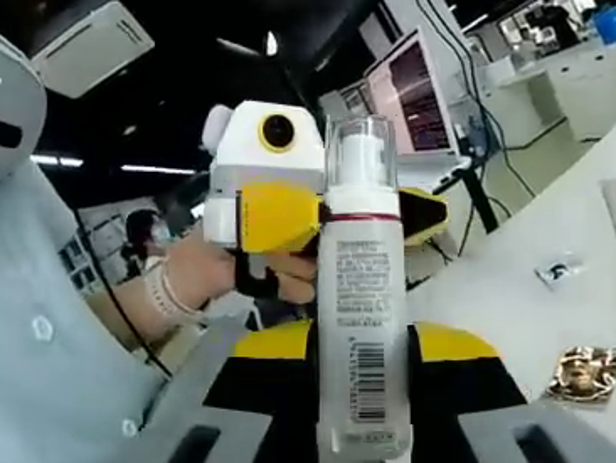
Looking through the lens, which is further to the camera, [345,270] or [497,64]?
[497,64]

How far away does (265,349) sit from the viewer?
0.314 feet

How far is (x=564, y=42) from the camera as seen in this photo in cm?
300.3

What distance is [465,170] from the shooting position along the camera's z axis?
1.733 feet

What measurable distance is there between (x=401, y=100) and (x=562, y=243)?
1.392 ft

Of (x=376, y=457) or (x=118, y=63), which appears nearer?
(x=376, y=457)

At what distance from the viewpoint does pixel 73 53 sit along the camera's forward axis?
76.18 inches

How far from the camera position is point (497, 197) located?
2.43 metres

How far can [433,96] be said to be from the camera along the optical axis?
52.8 centimetres

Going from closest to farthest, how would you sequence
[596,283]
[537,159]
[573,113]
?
1. [596,283]
2. [573,113]
3. [537,159]

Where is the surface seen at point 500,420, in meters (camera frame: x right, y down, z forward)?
(0.036, 0.041, 0.058)

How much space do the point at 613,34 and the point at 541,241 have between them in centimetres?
247.3

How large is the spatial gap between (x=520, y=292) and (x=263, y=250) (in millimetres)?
364

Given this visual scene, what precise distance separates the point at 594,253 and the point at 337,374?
396 mm

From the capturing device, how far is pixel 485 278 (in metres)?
0.44

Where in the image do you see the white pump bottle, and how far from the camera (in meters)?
[364,303], 0.106 meters

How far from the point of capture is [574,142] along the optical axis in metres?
2.35

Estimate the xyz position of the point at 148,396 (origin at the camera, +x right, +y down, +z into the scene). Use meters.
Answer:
(-0.127, 0.132, 0.237)
